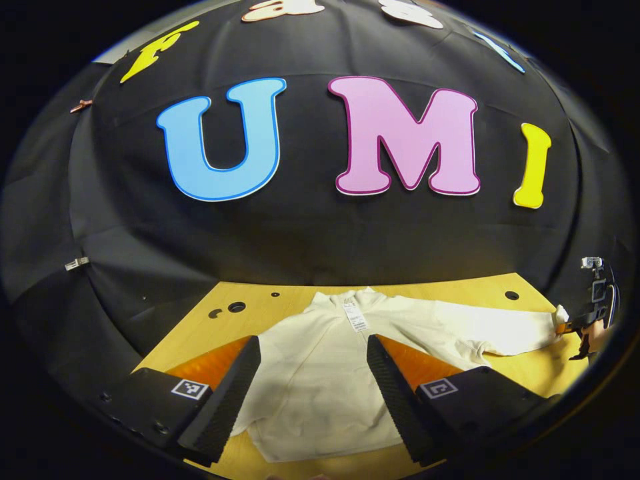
[request] Okay, the point at 379,399 versus the wooden bench @ 208,333: which one's closer to the camera?
[reply] the point at 379,399
[request] Quick one: depth of the point at 145,272? Round it.
[reply] 22 inches
[request] Quick one: depth of the point at 174,111? Round it.
[reply] 13 inches
[request] What's the 3D distance the wooden bench @ 208,333 to the point at 398,224? Round it.
[reply] 22 inches
[request] how far away is the point at 207,319 from the camera in this shot
Round it.
[reply] 19 inches
[request] Depth estimate for the point at 467,183, please. Round it.
[reply] 16 inches
[request] What is the Euclidean distance between the point at 374,216 and the point at 207,319? Round it.
[reply] 21 inches
